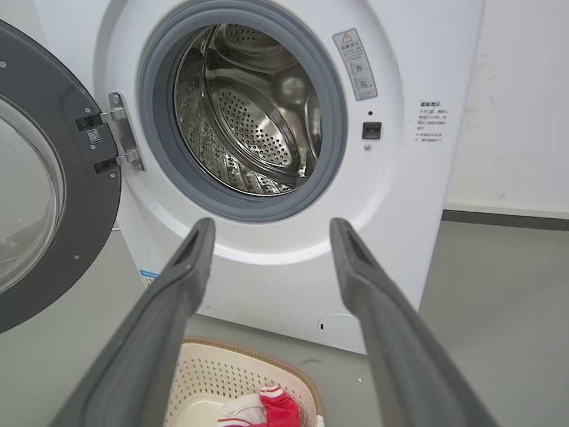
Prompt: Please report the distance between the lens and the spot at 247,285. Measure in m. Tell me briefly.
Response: About 0.597 m from the camera.

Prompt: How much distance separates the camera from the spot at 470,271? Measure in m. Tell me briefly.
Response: The depth is 0.826 m.

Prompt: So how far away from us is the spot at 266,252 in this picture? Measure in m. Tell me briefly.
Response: Around 0.550 m.

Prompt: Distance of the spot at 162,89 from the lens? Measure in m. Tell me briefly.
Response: The depth is 0.470 m.

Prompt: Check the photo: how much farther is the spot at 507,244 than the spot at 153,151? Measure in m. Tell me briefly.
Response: The spot at 507,244 sits 0.398 m further back.

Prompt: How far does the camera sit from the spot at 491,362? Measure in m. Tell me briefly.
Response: The camera is 0.611 m from the spot at 491,362.

